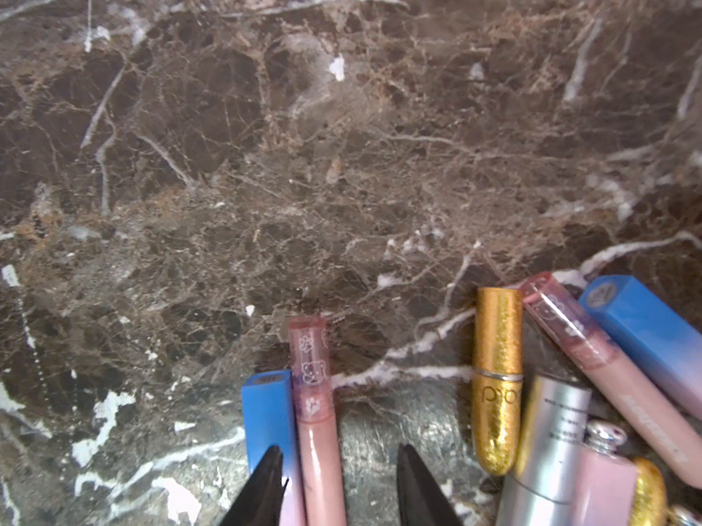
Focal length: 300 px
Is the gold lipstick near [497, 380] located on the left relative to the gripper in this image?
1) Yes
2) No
2
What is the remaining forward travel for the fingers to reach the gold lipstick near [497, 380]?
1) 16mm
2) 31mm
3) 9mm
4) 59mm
2
